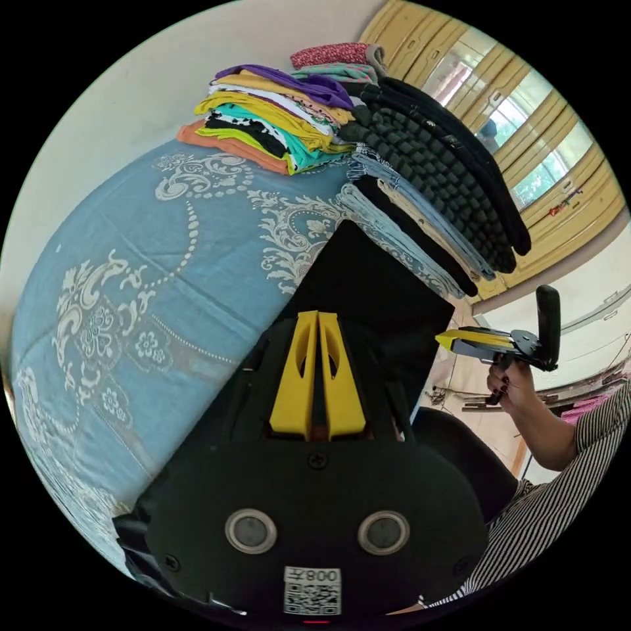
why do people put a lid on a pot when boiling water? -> It traps heat so the water boils faster.
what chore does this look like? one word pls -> Folding
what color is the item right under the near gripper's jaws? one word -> Black
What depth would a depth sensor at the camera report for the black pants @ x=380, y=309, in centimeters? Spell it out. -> Thirty-seven centimetres
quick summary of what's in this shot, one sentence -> A yellow-jawed gripper is over a black cloth on a blue patterned bed with stacks of folded clothes, while a person in a striped top holds a second gripper at the right.
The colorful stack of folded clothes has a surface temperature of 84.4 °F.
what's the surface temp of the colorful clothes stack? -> 84.4 °F
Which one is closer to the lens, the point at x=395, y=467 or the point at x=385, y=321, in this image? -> The point at x=395, y=467
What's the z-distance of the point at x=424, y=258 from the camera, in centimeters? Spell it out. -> Forty-five centimetres
